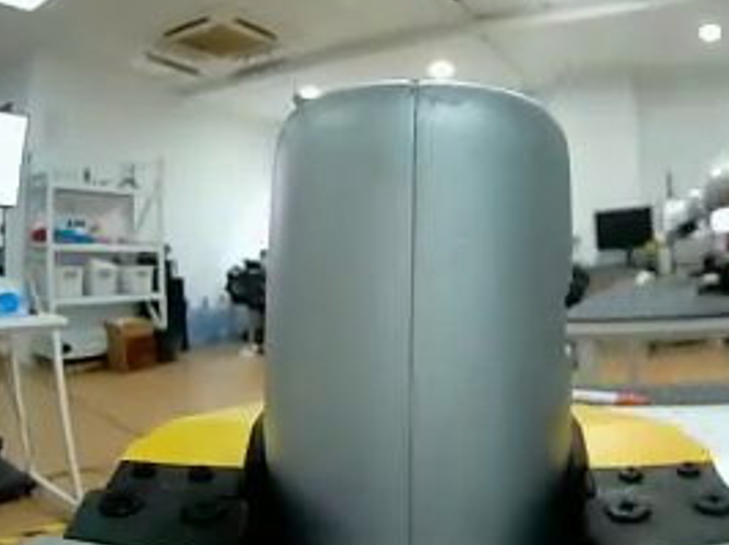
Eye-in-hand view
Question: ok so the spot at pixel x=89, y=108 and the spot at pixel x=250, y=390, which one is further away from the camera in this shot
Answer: spot at pixel x=89, y=108

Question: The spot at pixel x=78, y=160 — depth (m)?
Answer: 4.51

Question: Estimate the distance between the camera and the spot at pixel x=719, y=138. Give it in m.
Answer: 4.11

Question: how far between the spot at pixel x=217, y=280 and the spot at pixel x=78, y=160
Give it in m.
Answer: 1.77

